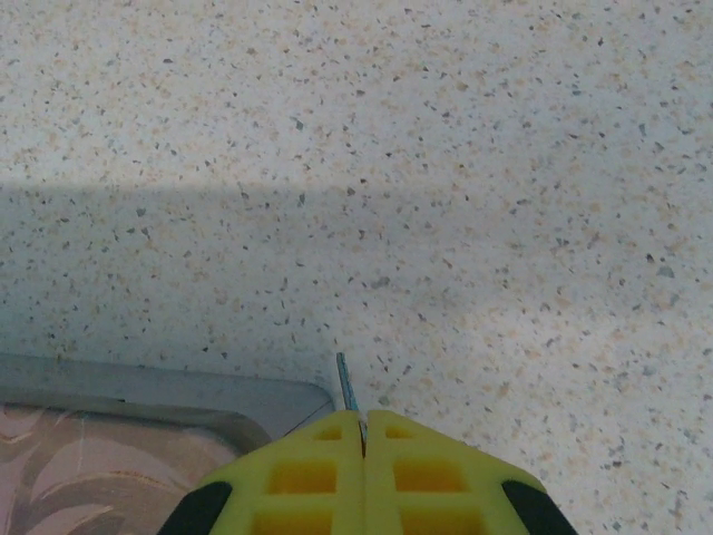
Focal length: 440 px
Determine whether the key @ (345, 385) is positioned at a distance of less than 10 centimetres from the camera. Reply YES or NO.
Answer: NO
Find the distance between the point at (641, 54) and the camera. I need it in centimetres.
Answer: 16.4 centimetres, roughly.
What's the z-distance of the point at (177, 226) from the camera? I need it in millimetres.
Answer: It's roughly 185 millimetres from the lens.
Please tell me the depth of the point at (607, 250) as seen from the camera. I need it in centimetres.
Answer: Approximately 15.7 centimetres.
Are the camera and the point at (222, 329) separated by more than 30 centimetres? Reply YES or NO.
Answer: NO
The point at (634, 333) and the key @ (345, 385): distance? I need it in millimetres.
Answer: I'd say 105 millimetres.
